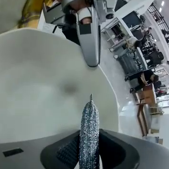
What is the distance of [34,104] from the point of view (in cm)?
15.2

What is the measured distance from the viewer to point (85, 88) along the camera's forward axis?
7.12 inches

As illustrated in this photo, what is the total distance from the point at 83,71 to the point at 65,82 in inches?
2.19

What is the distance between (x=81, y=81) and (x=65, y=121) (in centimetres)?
11.3

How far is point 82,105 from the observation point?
190 mm

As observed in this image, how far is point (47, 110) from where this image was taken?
0.162 metres

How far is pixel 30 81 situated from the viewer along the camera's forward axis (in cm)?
15.6

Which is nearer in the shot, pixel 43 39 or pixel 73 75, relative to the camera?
pixel 43 39

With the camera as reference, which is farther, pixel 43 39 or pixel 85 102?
pixel 85 102

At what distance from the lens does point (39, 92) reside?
0.540 feet

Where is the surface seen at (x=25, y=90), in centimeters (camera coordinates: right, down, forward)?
(-13.9, 1.0, 14.7)

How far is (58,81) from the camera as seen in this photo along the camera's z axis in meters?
0.181

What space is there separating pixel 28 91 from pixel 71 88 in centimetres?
10.5

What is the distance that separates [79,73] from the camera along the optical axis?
16.8 centimetres

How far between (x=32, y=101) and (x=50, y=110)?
0.161 ft

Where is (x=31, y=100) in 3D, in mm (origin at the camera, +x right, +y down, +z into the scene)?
(-127, 34, 150)
